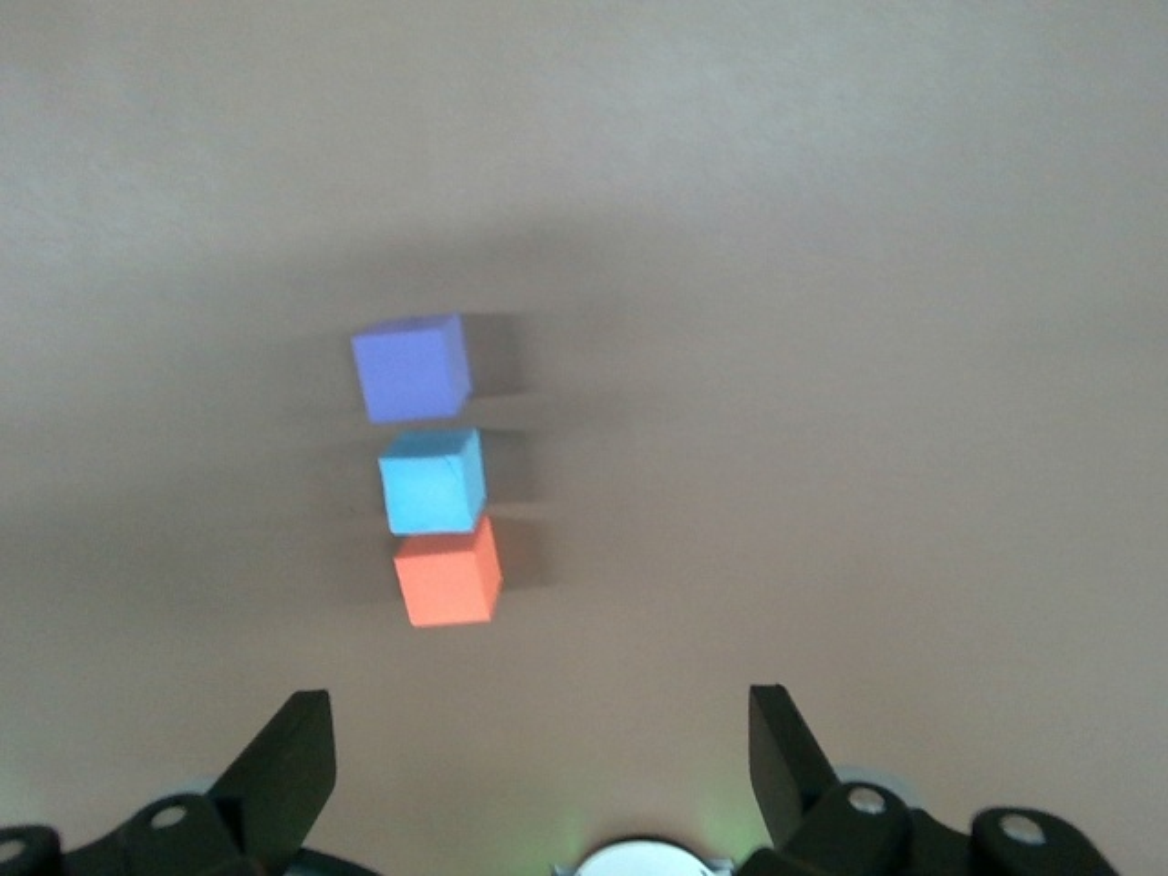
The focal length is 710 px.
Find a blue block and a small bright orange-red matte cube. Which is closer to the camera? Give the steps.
Blue block: at (411, 360), depth ~ 47.1 cm
Small bright orange-red matte cube: at (448, 573), depth ~ 53.4 cm
Depths: 47.1 < 53.4
Answer: blue block
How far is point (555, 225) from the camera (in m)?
0.493
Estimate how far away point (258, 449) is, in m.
0.568
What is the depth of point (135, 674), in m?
0.659
